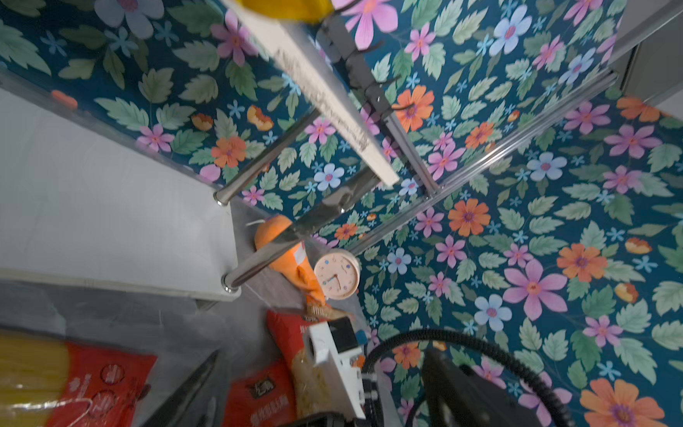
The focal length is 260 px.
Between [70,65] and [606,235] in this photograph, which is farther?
[606,235]

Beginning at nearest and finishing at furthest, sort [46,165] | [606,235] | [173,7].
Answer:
[46,165]
[173,7]
[606,235]

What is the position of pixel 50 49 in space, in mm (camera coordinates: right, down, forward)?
(-430, -228, 362)

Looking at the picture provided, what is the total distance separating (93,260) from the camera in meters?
0.251

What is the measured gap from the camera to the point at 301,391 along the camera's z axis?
0.399 metres

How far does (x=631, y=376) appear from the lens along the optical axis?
55.4 centimetres

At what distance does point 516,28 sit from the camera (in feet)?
1.892

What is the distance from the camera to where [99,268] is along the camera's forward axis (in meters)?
0.252

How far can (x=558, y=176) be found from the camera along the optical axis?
0.752 m

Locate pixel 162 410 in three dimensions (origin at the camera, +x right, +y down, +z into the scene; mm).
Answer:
(-46, 47, 63)

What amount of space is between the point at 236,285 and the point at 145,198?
6.57 inches

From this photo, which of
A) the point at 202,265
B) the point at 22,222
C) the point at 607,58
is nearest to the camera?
the point at 22,222

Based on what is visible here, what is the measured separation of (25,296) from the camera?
0.243 m

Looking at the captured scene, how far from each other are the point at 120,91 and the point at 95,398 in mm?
438

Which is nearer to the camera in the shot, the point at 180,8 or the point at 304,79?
the point at 304,79

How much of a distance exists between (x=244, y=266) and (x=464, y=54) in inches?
24.08

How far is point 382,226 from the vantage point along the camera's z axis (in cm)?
97.5

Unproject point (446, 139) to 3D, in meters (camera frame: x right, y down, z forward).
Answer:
(0.301, -0.199, 0.765)

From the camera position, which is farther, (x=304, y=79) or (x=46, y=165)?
(x=46, y=165)

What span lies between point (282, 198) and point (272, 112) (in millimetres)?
243

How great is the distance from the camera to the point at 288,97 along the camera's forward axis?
0.539 meters

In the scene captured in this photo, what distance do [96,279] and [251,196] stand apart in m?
0.449

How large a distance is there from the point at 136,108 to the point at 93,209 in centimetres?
26.2
